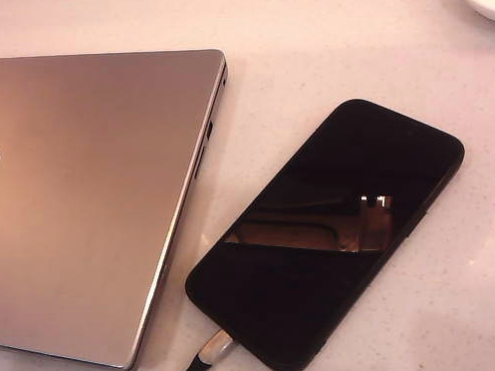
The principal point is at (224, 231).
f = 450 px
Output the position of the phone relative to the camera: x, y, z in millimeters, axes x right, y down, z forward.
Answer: (30, 24, 238)
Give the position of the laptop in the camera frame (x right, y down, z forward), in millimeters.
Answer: (-117, -43, 303)
